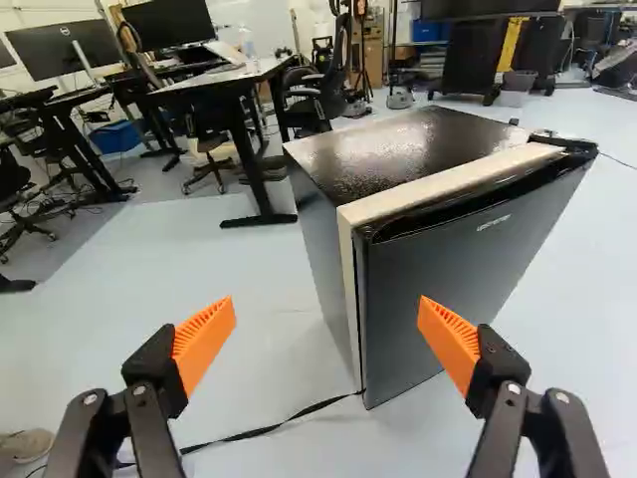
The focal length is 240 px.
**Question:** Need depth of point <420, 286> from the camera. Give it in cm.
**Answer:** Around 43 centimeters.

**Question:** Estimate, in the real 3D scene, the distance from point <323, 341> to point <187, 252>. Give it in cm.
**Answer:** Around 108 centimeters.

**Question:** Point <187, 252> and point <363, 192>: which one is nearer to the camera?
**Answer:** Point <363, 192>.

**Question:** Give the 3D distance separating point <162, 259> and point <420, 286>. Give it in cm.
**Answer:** Around 161 centimeters.

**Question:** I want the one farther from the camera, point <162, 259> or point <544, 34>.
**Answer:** Point <544, 34>.

